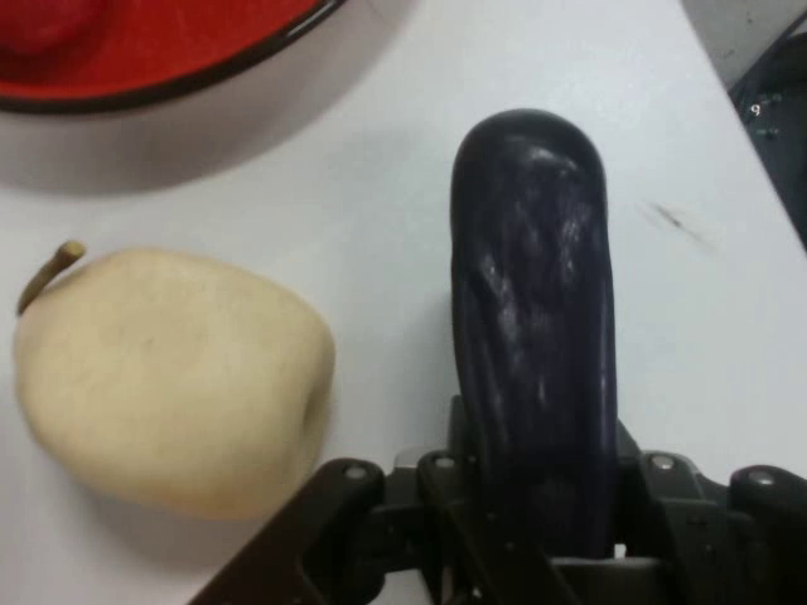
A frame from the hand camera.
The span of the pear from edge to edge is 3.5 inches.
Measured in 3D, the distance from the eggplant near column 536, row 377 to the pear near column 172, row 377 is 3.5 inches.
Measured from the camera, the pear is 7.2 inches away.
